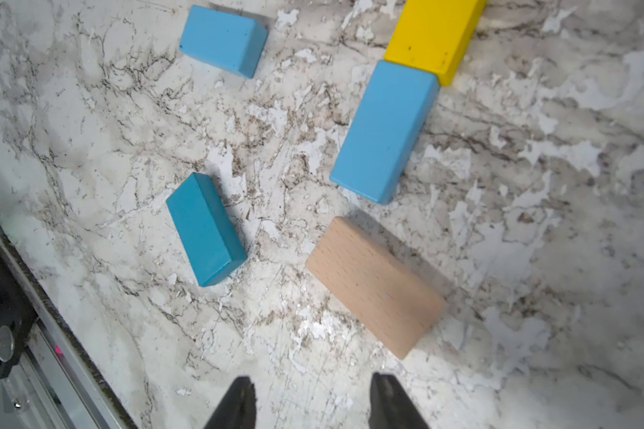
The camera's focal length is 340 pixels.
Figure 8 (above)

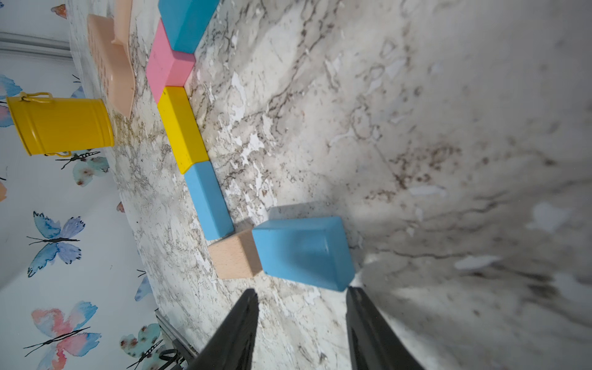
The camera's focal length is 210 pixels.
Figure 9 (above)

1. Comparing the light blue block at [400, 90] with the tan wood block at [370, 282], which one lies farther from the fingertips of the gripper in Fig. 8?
light blue block
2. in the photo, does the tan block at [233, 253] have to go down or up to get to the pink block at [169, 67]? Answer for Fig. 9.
up
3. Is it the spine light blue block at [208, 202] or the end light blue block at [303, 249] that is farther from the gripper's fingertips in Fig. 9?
spine light blue block
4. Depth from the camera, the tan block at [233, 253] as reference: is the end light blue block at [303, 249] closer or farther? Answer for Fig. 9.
closer
